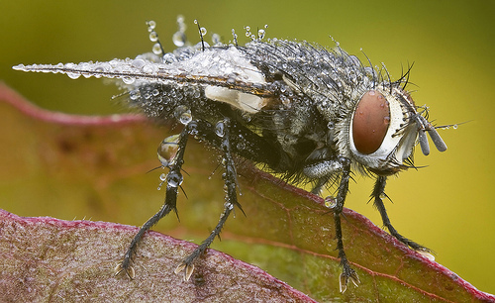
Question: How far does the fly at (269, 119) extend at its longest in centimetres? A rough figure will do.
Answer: 1 cm

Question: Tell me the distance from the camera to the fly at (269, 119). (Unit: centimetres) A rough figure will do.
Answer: 2 cm

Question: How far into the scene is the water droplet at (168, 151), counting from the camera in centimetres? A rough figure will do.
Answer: 2 cm

